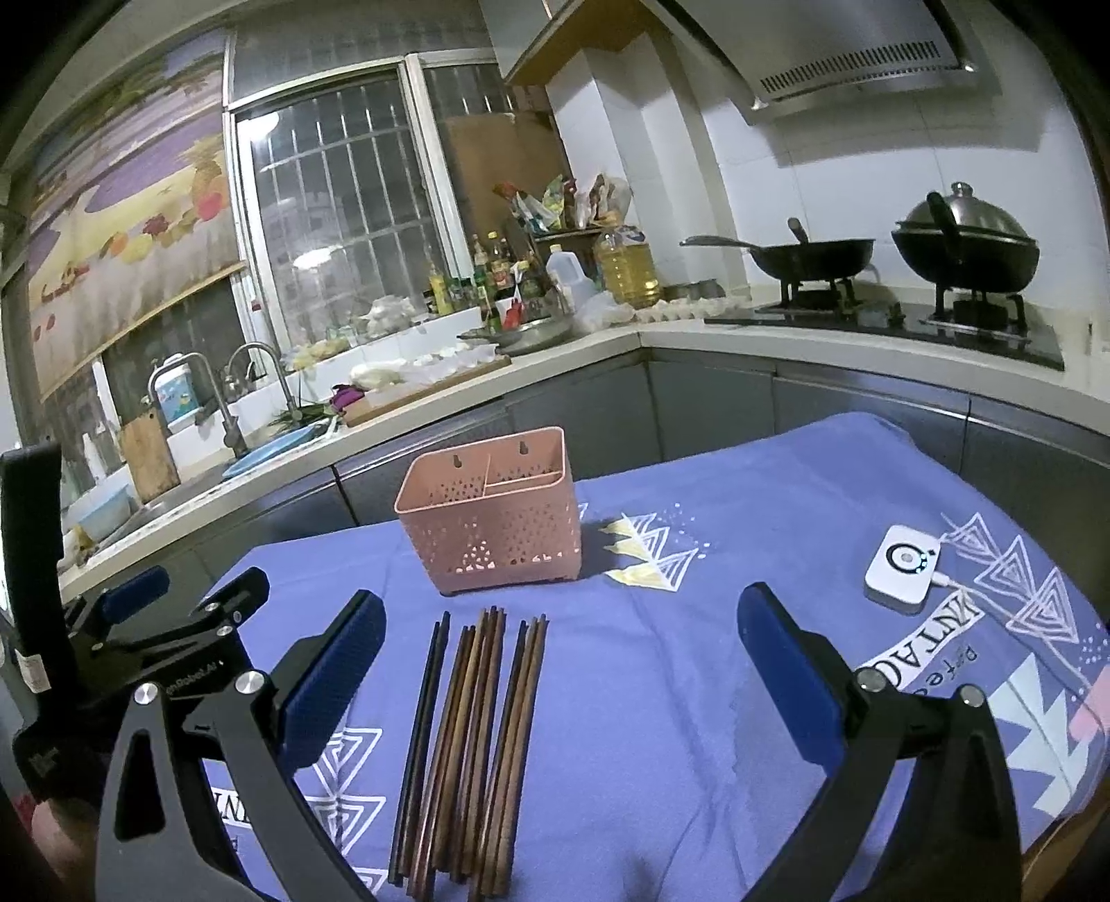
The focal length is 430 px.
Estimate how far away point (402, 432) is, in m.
0.784
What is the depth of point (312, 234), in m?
1.148
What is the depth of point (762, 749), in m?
0.199
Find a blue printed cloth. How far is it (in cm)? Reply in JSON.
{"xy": [668, 781], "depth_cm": 20.0}
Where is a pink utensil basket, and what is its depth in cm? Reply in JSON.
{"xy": [487, 512], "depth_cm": 36.3}
